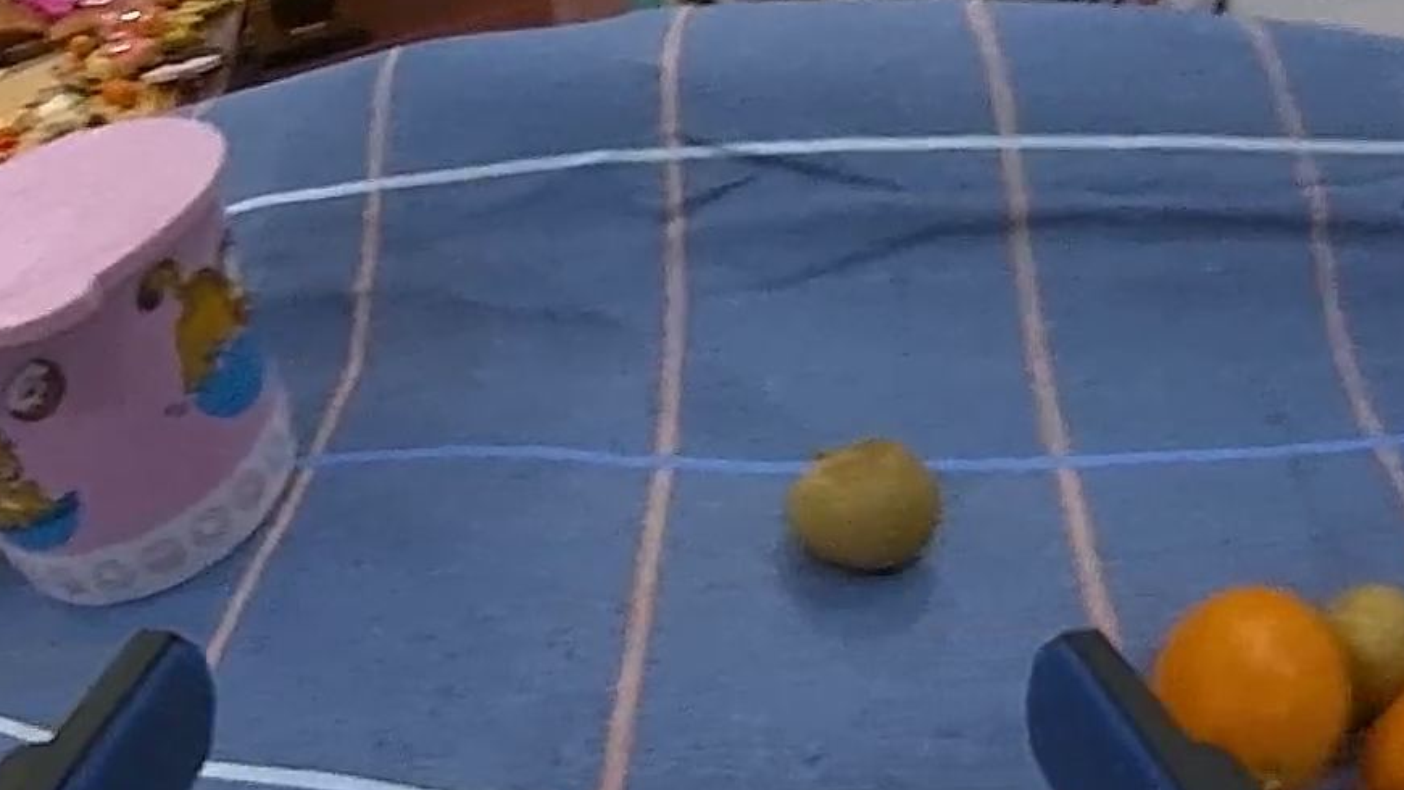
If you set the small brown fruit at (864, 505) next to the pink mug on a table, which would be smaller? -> the small brown fruit
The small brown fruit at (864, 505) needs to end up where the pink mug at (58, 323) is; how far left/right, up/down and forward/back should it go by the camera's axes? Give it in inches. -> 5.8 inches left / 1.3 inches up / 0.9 inches back
